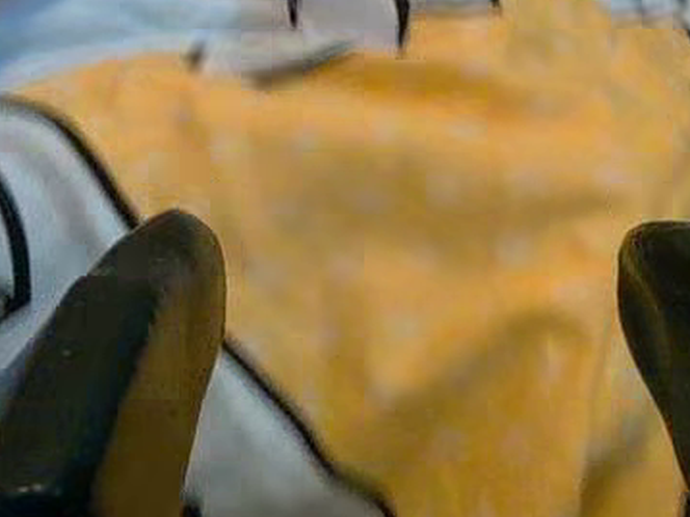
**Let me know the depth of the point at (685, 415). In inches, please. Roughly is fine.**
4

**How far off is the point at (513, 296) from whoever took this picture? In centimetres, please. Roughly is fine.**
26

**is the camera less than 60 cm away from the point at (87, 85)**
Yes.

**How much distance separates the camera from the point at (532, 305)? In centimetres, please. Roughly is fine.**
26

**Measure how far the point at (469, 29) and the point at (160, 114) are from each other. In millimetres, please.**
133

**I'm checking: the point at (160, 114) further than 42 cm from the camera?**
No.

